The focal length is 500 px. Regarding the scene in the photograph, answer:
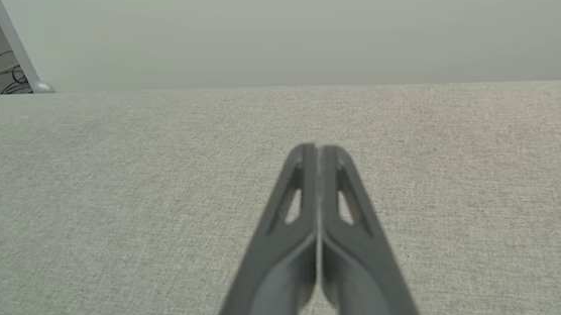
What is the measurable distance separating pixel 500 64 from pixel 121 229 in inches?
20.15

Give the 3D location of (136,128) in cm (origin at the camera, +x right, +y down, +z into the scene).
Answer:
(-12.4, -2.5, 43.3)

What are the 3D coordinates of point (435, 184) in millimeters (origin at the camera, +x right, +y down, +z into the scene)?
(97, 17, 309)

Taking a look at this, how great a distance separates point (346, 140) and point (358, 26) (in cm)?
32.5

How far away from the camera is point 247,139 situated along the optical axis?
38.7cm

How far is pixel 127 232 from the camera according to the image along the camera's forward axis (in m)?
0.322

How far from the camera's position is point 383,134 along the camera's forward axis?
0.363m

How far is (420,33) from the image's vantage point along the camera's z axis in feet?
2.051

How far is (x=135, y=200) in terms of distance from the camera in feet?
1.135

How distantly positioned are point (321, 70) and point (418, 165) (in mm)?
397

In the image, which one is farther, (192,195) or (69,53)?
(69,53)

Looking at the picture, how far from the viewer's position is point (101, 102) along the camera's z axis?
50.3 centimetres

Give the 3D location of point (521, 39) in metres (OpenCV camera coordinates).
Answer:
(0.299, -0.146, 0.592)

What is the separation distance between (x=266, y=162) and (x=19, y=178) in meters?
0.200

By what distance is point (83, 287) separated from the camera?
0.961ft

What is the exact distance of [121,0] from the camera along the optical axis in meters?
0.724

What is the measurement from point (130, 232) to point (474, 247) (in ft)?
0.675

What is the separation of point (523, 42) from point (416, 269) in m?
0.453

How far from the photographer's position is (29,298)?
294 mm
